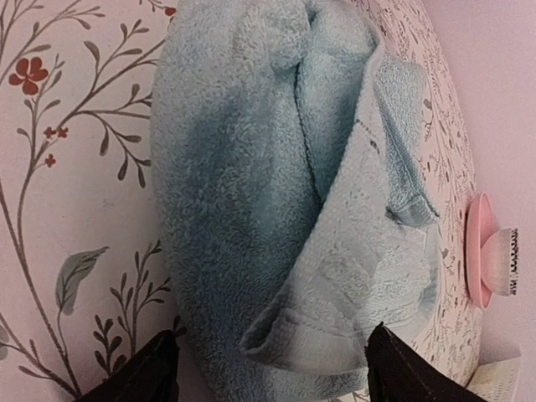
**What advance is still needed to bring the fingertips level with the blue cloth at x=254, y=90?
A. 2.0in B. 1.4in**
B. 1.4in

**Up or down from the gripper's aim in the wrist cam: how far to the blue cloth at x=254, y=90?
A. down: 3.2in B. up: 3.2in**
B. up: 3.2in

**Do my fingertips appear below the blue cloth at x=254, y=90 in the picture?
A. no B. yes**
B. yes

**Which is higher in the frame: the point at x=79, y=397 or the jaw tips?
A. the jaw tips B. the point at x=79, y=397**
A. the jaw tips

